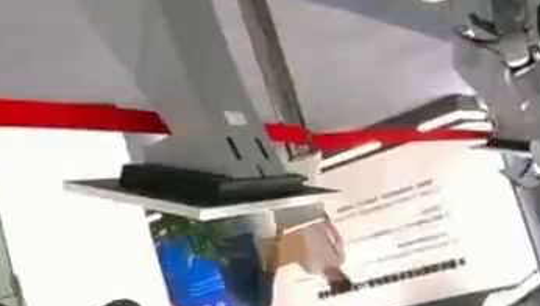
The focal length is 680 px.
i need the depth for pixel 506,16 175.4 centimeters
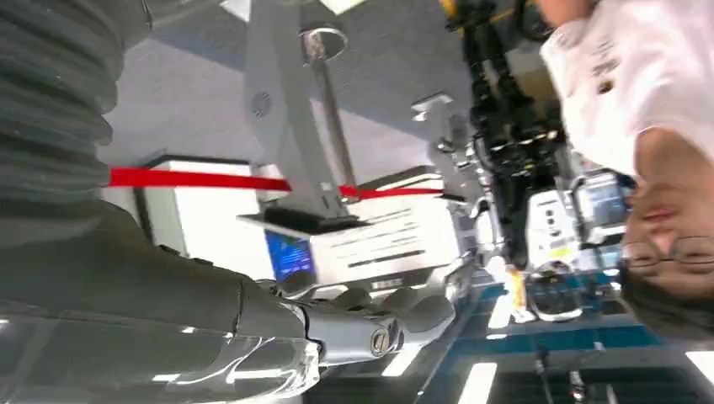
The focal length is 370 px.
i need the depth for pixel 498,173 188.3 centimeters
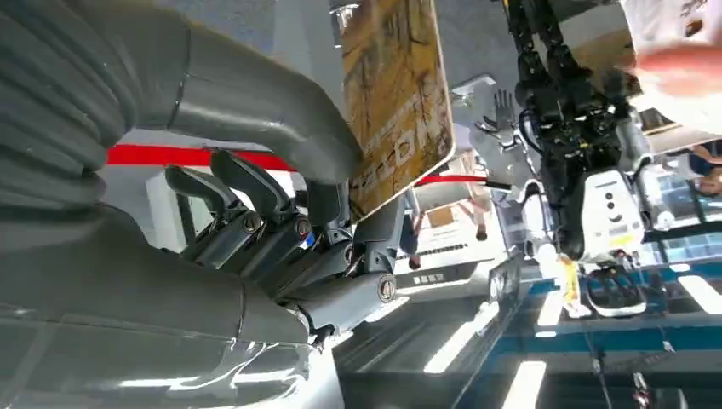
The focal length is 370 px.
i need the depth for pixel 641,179 170.9 centimeters
